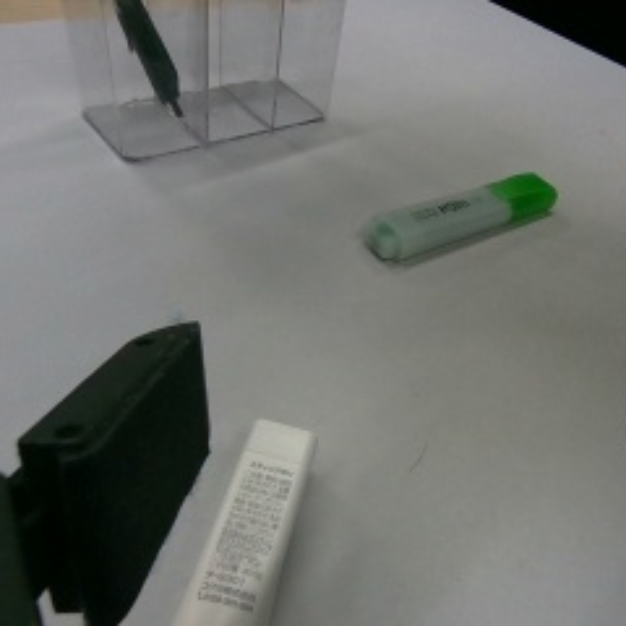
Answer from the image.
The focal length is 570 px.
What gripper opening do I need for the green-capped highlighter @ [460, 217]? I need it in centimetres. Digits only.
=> 2.2
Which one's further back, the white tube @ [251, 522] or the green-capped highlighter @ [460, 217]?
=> green-capped highlighter
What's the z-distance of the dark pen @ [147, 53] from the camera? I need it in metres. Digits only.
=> 0.245
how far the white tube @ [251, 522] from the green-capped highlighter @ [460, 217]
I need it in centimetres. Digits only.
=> 18.0
